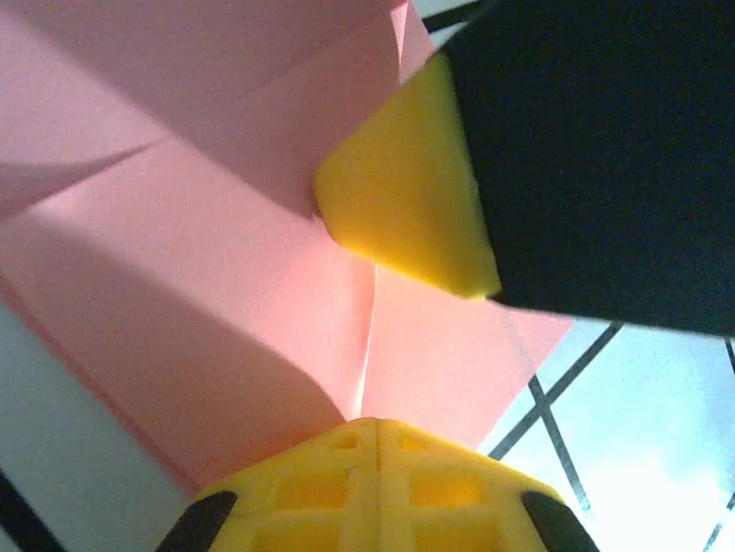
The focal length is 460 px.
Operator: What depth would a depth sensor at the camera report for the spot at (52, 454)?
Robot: 68 millimetres
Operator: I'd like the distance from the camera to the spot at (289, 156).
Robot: 88 millimetres
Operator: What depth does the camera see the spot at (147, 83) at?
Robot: 76 millimetres
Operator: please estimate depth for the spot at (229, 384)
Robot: 82 millimetres
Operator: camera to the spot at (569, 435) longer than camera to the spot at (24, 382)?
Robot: yep
